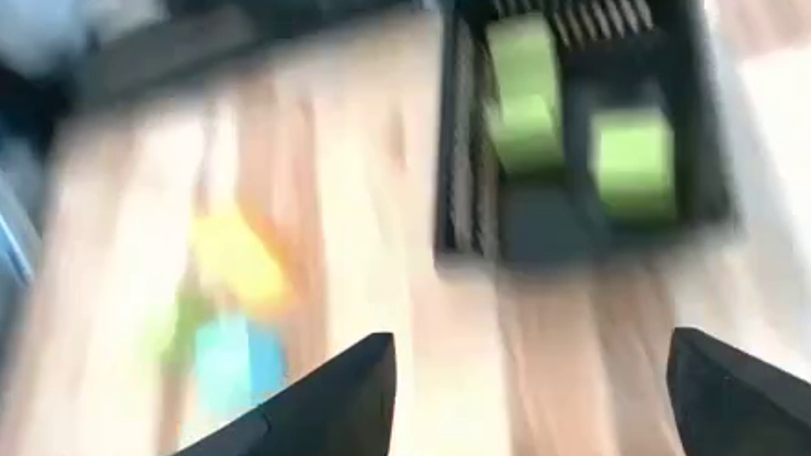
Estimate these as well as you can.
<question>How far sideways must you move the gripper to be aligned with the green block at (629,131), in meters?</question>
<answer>Right: 0.051 m</answer>
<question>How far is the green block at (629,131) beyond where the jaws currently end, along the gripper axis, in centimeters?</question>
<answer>Approx. 15.1 cm</answer>
